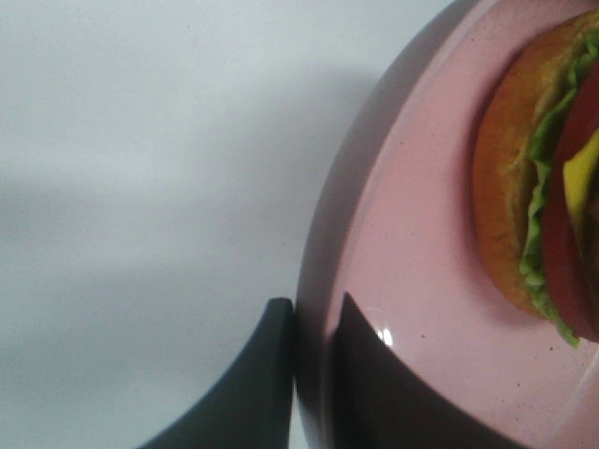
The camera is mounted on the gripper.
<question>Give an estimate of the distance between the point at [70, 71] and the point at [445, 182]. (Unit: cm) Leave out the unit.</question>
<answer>15</answer>
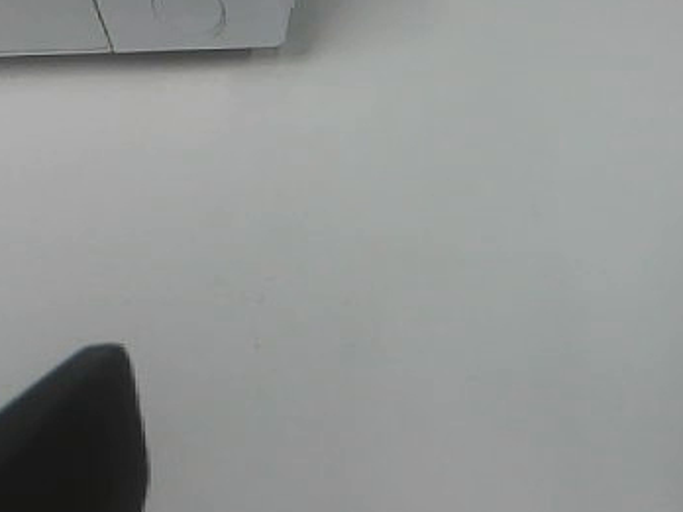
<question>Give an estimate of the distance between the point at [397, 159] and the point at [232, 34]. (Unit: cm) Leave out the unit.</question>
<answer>12</answer>
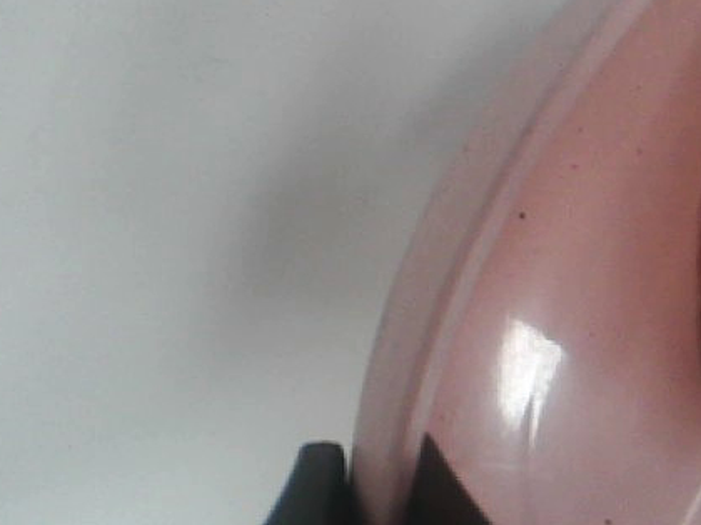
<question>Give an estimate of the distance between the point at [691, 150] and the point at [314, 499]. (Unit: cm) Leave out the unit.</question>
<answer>9</answer>
